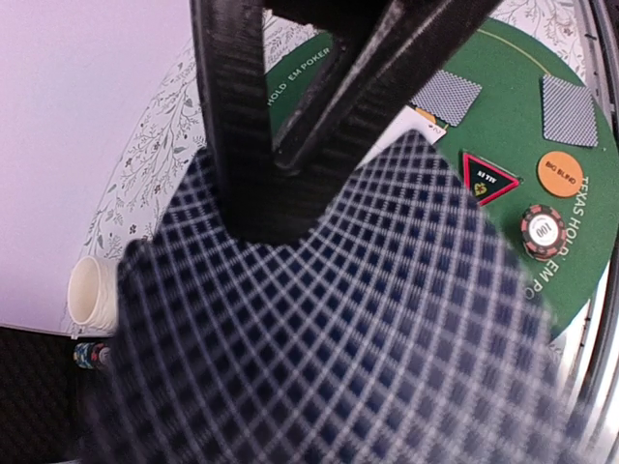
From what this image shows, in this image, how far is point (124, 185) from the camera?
51.0 centimetres

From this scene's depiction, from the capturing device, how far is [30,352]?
32.4 cm

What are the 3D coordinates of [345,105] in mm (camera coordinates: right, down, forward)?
(8, -24, 62)

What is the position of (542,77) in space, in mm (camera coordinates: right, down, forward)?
(268, -170, 283)

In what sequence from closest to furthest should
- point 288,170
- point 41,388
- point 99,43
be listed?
point 288,170 < point 41,388 < point 99,43

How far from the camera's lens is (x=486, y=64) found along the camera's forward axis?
1.035ft

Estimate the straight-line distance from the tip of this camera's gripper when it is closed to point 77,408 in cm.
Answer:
49.1

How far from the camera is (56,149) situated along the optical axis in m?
0.432

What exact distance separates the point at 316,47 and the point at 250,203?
441 mm

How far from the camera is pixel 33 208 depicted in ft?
1.368

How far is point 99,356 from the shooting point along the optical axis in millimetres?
366

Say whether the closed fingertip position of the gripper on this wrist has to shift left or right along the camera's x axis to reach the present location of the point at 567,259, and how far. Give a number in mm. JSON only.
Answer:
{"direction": "right", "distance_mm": 231}

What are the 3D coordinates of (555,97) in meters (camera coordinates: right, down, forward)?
(0.268, -0.141, 0.267)

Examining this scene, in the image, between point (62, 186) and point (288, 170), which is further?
point (62, 186)

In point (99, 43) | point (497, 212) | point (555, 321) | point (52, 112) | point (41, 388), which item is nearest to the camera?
point (555, 321)

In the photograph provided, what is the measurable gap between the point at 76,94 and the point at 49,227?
0.764 feet

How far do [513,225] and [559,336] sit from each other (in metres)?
0.110

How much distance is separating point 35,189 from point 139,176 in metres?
0.190

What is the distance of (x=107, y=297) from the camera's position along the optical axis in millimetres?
338

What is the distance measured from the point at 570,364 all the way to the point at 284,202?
298 mm

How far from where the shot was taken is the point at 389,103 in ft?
0.204

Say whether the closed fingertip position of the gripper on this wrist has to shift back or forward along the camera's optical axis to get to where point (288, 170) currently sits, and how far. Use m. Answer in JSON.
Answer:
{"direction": "back", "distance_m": 0.030}

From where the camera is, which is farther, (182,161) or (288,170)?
(182,161)

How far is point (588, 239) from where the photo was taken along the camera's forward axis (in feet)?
0.736

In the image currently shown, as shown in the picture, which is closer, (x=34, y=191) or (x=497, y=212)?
(x=497, y=212)

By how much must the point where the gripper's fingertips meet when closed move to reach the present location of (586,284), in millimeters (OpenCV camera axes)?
(246, -1, 122)
